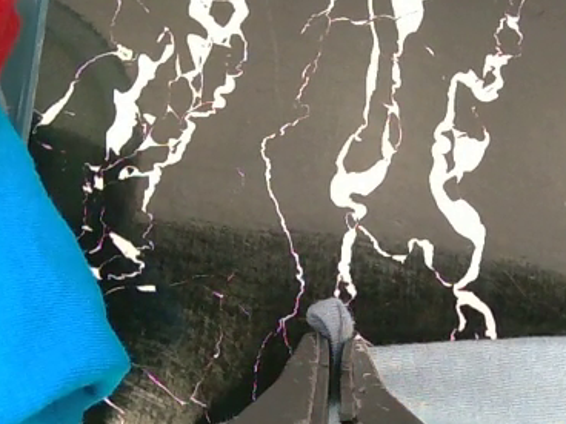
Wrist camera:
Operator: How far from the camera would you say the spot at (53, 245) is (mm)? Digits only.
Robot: 121
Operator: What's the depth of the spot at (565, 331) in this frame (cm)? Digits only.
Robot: 23.2
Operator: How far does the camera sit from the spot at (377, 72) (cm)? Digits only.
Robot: 24.2
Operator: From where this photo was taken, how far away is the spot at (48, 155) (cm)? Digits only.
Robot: 22.5
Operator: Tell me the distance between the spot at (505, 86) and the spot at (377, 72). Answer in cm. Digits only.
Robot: 5.4
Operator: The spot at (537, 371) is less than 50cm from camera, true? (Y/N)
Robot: Y
